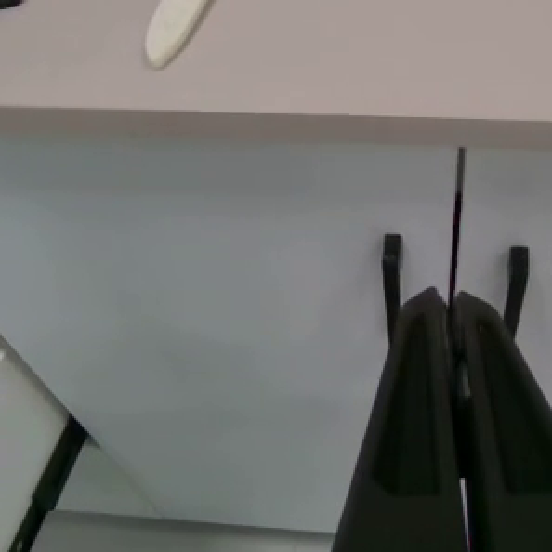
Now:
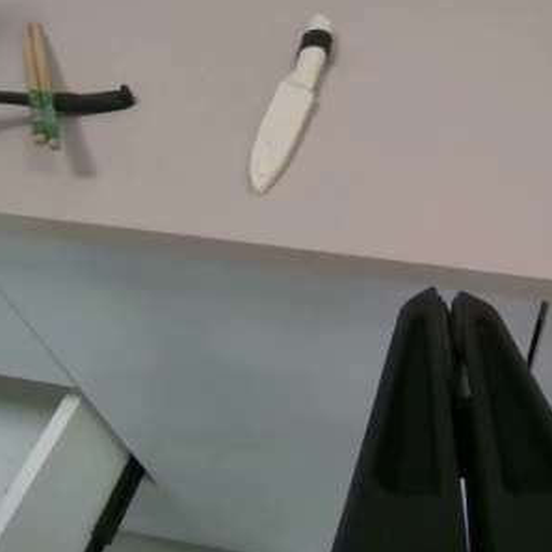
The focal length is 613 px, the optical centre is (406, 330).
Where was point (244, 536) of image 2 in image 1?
[201, 498]
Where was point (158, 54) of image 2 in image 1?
out of view
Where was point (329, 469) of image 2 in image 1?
[273, 397]
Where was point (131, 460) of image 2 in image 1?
[70, 421]
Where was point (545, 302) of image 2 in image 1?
[462, 149]
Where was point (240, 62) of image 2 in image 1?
out of view
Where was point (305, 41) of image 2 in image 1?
out of view
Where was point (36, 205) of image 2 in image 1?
out of view
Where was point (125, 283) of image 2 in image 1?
[22, 181]
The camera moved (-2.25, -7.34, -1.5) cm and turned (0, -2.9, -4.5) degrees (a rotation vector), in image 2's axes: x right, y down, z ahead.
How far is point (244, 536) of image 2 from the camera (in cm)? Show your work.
In image 1: (201, 498)
Lens distortion: small
Corrected for the turn = (201, 498) rotated by (0, 2.9, 4.5) degrees = (223, 480)
Shift in y = 480 - 536 = -56 px
Pixels from centre = 480 - 330 = 150 px
Depth = (focal length × move down - pixels from centre × move ahead) / shift = (613 × (-7.34) - 150 × (-1.5)) / (-56) = (-4499.42 - (-225)) / (-56) = -4274.42 / (-56) = 76.3 cm
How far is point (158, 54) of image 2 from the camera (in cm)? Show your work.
In image 1: out of view, so can't triangulate
Depth ≈ 46.3 cm
